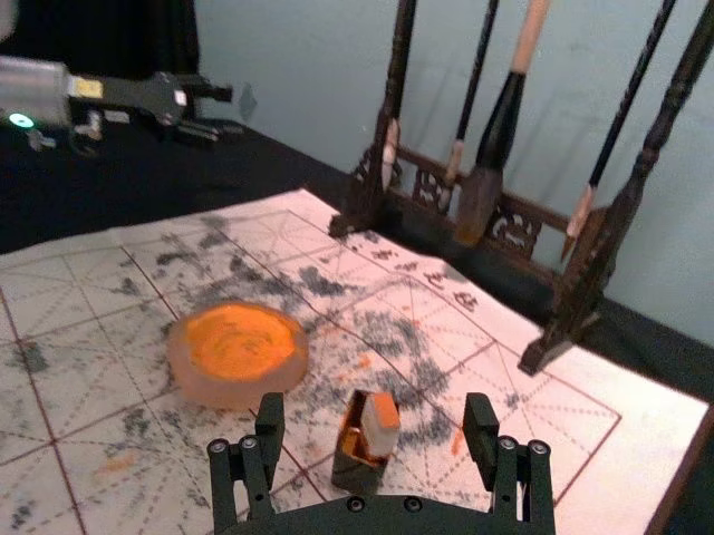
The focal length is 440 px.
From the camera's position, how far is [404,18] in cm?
39.1

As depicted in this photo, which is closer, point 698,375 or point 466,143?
point 698,375

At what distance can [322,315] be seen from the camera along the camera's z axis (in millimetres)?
363

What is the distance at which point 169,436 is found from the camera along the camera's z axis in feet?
0.821

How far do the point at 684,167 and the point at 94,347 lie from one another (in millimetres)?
489

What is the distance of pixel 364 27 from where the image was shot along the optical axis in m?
0.597

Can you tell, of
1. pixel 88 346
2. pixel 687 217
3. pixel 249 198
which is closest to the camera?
pixel 88 346

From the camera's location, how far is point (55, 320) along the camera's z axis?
322 mm

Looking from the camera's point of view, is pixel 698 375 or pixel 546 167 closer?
pixel 698 375

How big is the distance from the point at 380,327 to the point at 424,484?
0.429 feet

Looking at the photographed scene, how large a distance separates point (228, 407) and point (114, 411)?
67 millimetres

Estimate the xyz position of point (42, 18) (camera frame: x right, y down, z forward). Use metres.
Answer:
(-0.567, -0.455, 0.795)

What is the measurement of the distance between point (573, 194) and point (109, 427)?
445mm

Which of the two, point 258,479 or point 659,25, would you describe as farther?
point 659,25

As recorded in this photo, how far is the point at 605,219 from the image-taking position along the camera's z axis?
30.1 centimetres

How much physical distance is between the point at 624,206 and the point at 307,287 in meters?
0.255

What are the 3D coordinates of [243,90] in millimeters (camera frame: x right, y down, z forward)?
(-215, -345, 852)

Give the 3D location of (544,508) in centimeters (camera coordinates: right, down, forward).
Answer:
(5.1, 6.5, 11.7)

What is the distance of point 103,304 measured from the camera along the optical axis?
1.130 feet

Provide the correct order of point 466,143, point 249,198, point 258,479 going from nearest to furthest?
point 258,479, point 466,143, point 249,198

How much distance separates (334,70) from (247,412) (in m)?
0.548

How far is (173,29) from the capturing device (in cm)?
89.8

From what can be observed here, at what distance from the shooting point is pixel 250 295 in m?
0.379
